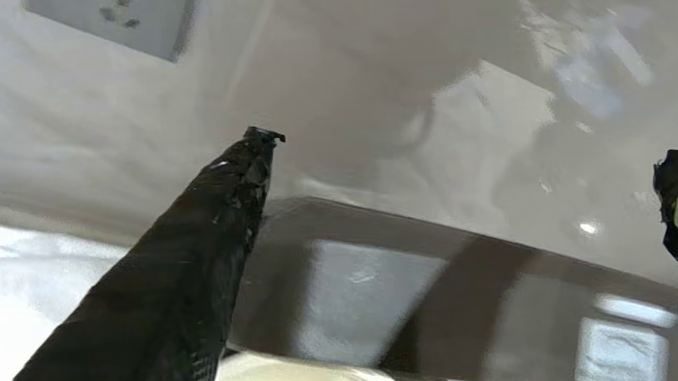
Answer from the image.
Question: Between pixel (x=388, y=1) and pixel (x=20, y=279), which is further from where the shot was taken?
Answer: I'd go with pixel (x=20, y=279).

Question: Which of pixel (x=20, y=287) and pixel (x=278, y=12) is the camera farther from?
Answer: That's pixel (x=20, y=287).

Question: Could you tell me how far apart pixel (x=20, y=279) and pixel (x=265, y=64) really are?
Answer: Around 0.289 meters, point to point.

